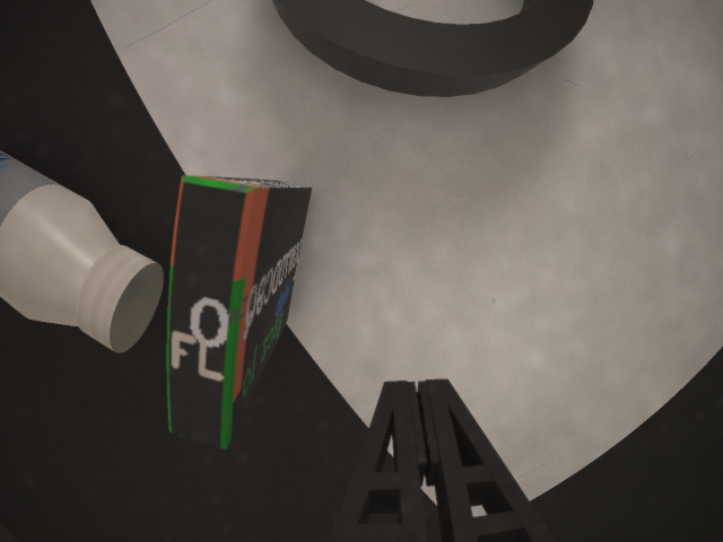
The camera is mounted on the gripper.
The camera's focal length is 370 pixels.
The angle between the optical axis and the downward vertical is 13 degrees.
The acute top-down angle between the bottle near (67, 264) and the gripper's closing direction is 27 degrees.
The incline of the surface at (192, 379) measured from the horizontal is 0 degrees.
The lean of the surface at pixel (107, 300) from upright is 67 degrees.
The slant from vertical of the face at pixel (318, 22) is 90 degrees.
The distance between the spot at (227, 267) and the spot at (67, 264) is 7.0 centimetres.
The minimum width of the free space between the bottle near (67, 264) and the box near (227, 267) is 2.9 centimetres.
